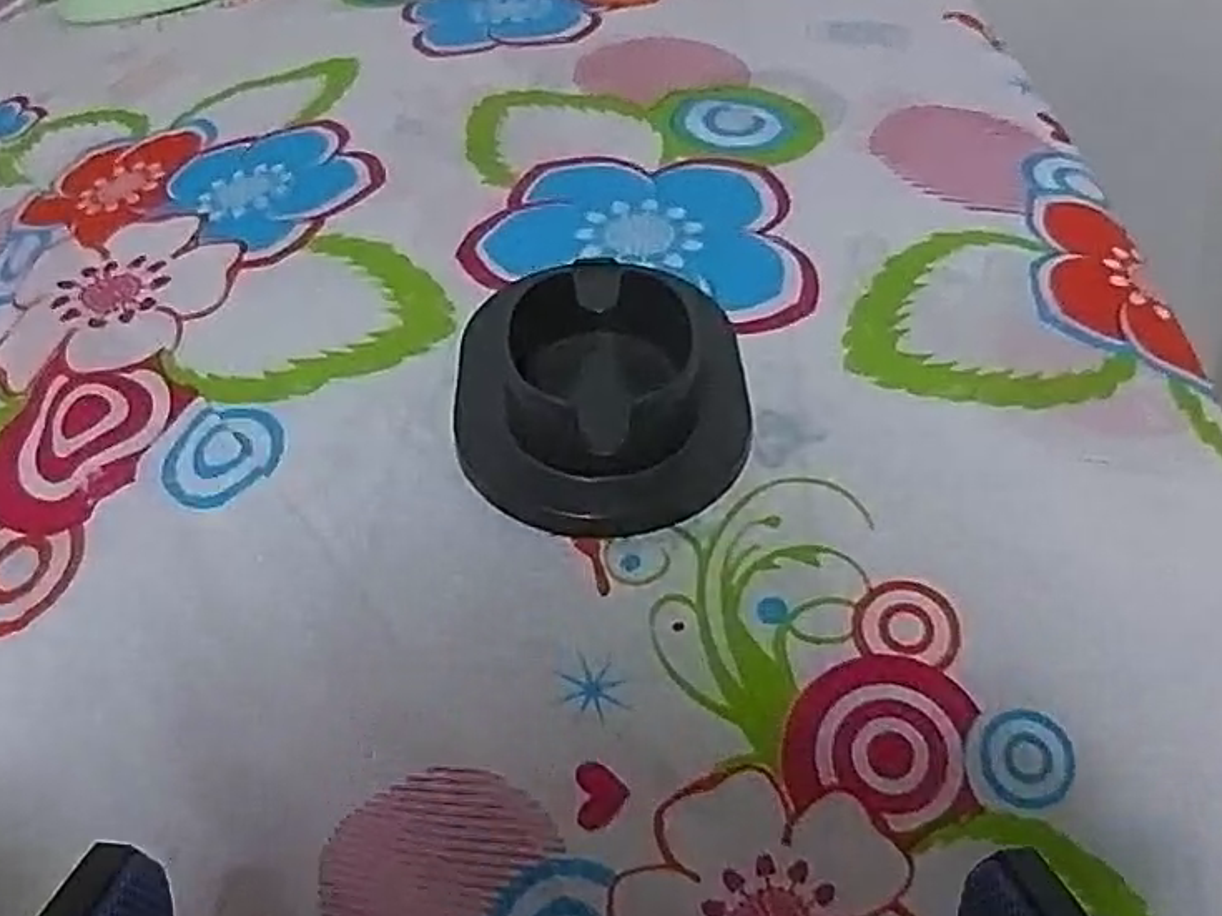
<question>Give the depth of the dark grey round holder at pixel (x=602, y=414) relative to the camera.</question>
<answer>approx. 17.2 centimeters</answer>
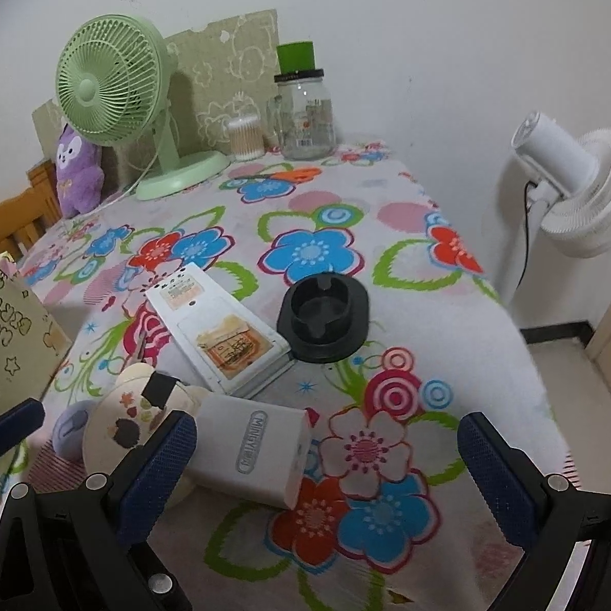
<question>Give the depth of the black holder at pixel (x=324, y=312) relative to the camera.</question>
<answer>approx. 18.4 centimeters</answer>
